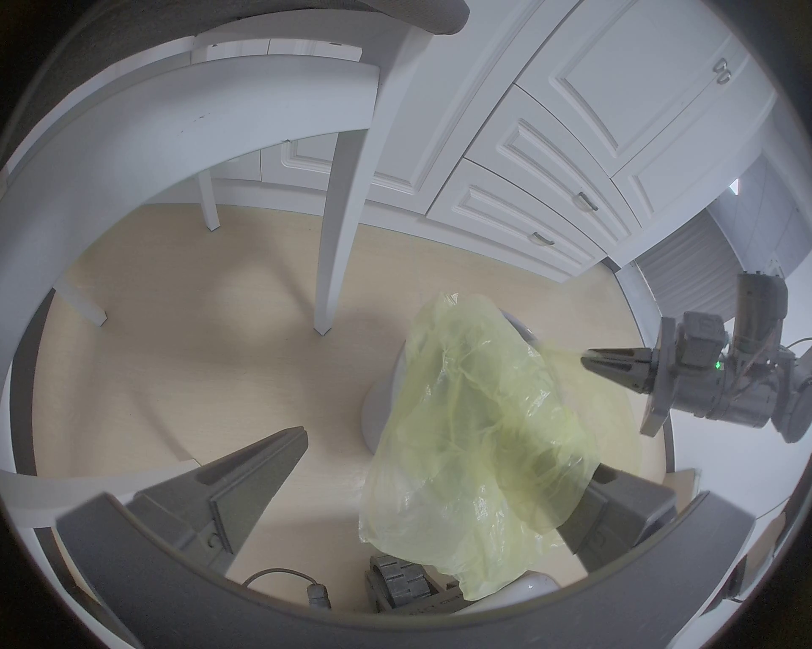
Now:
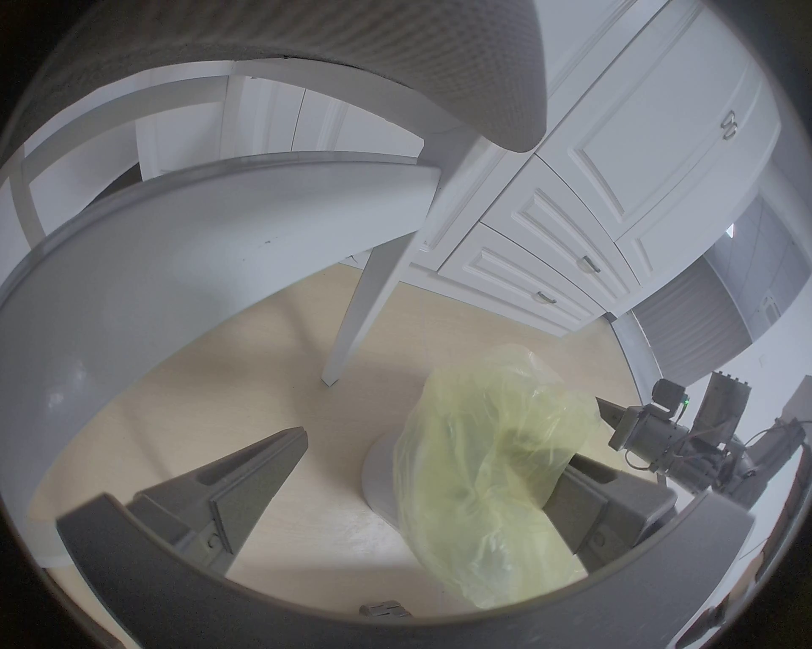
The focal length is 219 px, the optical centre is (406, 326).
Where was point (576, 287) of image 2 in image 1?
[574, 227]
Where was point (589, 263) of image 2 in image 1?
[586, 200]
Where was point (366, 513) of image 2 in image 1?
[368, 459]
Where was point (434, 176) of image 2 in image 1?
[373, 72]
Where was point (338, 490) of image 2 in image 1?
[339, 437]
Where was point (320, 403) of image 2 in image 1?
[314, 352]
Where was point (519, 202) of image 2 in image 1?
[503, 134]
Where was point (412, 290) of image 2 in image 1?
[402, 237]
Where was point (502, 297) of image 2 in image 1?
[497, 239]
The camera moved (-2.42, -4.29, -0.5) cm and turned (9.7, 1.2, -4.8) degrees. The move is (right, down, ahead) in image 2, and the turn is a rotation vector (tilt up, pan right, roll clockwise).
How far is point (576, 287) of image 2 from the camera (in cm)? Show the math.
Same point in image 1: (574, 227)
Lens distortion: too large to triangulate
Depth ≈ 62.2 cm
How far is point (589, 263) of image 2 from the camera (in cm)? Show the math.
Same point in image 1: (586, 200)
Lens distortion: too large to triangulate
Depth ≈ 52.2 cm
